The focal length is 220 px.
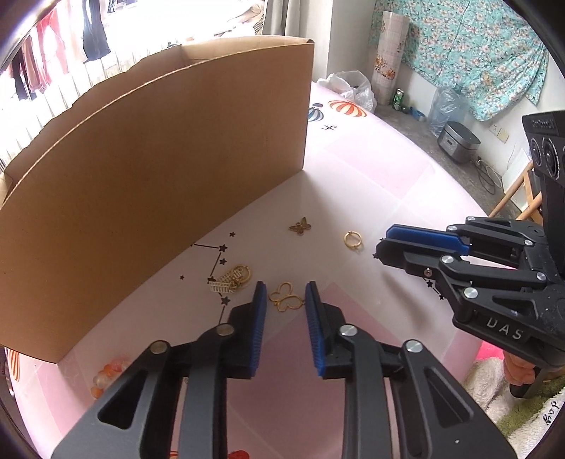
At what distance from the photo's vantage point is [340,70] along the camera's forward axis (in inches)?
46.38

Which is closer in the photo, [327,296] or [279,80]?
[279,80]

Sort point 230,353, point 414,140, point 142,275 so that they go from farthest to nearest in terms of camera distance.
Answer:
point 414,140, point 142,275, point 230,353

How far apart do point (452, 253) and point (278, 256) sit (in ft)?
0.373

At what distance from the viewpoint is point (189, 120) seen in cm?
8.5

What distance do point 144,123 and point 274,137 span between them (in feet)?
0.292

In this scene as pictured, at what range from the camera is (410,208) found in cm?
17.5

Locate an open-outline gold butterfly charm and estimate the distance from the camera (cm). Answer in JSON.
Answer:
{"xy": [285, 297], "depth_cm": 13.3}

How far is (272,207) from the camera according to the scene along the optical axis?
17.1cm

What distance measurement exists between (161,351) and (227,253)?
0.293ft

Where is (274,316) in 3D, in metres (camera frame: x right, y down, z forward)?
(-0.005, 0.049, 0.127)

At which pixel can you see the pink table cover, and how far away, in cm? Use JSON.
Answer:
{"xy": [371, 184], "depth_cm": 18.9}

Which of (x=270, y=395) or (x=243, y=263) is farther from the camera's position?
(x=243, y=263)

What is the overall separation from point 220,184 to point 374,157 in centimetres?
17.0

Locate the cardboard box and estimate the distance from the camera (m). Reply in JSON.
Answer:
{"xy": [159, 177], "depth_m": 0.094}

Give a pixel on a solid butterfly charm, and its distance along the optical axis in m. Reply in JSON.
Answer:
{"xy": [300, 226], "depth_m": 0.162}

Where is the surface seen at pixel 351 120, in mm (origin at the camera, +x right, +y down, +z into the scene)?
(93, -160, 257)

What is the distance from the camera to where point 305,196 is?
0.177 meters

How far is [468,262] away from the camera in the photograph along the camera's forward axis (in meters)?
0.087

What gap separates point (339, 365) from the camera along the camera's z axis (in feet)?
0.220

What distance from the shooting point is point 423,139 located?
1143 millimetres
